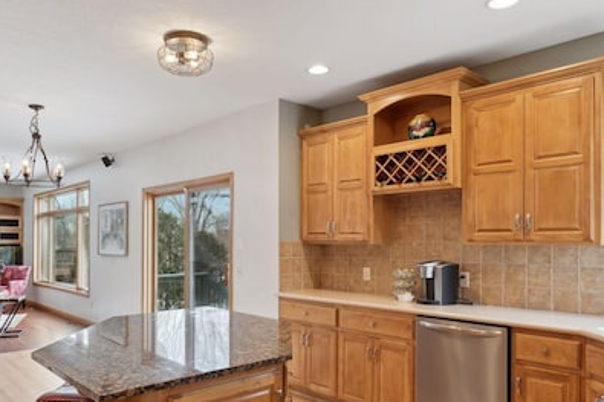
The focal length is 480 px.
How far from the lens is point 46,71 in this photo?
11.6 feet

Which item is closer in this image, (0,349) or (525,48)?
(525,48)

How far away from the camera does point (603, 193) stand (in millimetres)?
3004

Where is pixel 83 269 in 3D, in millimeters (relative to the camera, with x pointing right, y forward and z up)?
(-3708, 7701, -1163)

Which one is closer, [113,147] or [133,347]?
[133,347]

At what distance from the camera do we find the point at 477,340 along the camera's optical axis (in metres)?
3.03

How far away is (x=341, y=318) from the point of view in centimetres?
376

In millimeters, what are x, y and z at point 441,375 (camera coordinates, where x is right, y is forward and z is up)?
(906, 3170, -1154)

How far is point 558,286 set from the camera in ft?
10.9

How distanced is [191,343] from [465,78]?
266 cm

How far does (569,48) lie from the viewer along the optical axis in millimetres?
3419

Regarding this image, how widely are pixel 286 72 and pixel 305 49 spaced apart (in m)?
0.44

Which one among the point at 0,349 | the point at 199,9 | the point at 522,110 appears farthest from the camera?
the point at 0,349

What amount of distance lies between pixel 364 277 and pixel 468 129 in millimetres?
1548

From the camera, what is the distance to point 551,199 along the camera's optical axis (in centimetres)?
313

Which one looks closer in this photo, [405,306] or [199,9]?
[199,9]

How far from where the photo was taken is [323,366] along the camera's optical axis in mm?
3859

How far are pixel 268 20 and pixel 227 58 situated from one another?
25.1 inches

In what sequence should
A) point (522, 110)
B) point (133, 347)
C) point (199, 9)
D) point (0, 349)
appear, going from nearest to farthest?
point (133, 347), point (199, 9), point (522, 110), point (0, 349)

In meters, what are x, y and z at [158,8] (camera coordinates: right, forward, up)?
(-0.81, 2.69, 1.06)

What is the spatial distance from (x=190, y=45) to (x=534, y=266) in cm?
271

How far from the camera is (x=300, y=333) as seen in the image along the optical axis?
4.04 metres

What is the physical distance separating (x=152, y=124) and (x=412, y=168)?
292cm
